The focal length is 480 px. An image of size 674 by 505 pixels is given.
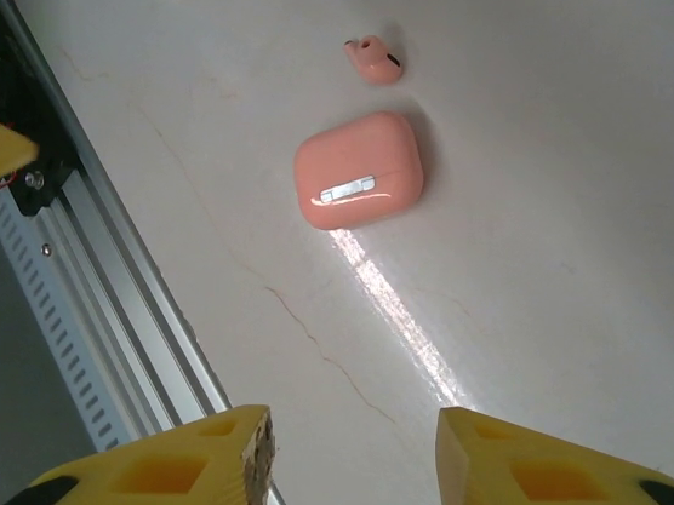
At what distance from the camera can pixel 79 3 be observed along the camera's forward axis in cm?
32.4

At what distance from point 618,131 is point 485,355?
100 mm

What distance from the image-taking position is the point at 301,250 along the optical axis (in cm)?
24.2

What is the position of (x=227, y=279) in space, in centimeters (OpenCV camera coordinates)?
(-6.1, 1.5, 26.7)

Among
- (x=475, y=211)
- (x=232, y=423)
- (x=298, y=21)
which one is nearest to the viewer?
(x=232, y=423)

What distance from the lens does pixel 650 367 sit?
0.551 ft

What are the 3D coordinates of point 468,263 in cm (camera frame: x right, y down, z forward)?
(5.6, 0.5, 20.0)

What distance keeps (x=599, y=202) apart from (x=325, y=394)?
0.15m

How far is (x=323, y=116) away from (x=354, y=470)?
174mm

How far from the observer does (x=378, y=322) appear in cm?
22.2

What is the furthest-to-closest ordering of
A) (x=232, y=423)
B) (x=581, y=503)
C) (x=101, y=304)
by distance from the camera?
(x=101, y=304)
(x=232, y=423)
(x=581, y=503)

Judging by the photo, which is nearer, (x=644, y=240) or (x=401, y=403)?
(x=644, y=240)

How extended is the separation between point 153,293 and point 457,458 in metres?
0.26

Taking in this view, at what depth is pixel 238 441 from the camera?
74mm

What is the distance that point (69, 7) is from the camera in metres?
0.33

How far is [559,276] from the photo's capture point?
0.599ft

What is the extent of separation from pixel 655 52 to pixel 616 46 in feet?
0.04

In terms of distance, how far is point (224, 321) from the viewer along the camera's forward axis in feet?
0.88

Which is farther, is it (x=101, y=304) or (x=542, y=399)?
(x=101, y=304)

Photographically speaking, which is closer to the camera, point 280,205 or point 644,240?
point 644,240

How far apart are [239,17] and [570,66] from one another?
0.557ft

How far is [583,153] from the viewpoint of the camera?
6.95 inches

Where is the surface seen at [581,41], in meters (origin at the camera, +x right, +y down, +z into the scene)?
(0.091, -0.079, 0.176)
